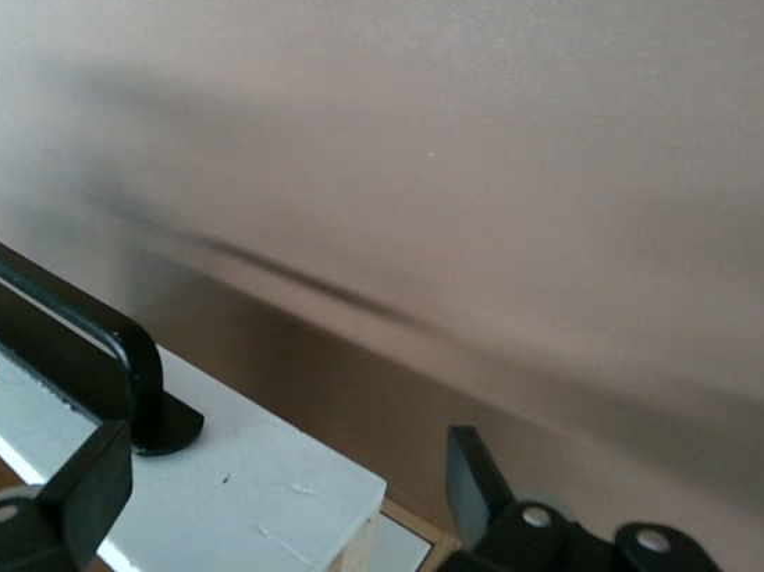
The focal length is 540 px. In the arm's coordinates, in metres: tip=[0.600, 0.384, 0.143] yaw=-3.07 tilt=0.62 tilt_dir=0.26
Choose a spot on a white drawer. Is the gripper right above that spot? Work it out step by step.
White drawer: pixel (242, 482)
Going straight down, the gripper lands at: (463, 303)
Error right in the image ≈ -0.021 m
Error up in the image ≈ -0.024 m
Image right, in the arm's axes = (cos(yaw), sin(yaw)) = (cos(-3.07), sin(-3.07)) = (-0.997, -0.072)
Image up, in the arm's axes = (-sin(yaw), cos(yaw)) = (0.072, -0.997)
Move = error right · image right + error up · image up = -0.021 · (-0.997, -0.072) + (-0.024) · (0.072, -0.997) = (0.019, 0.025) m
Target = tip + move = (0.600, 0.384) + (0.019, 0.025) = (0.619, 0.409) m
Length of the move = √(0.019² + 0.025²) = 0.031 m
Lined up (within 0.02 m)? 0.031 ≥ 0.02, so no
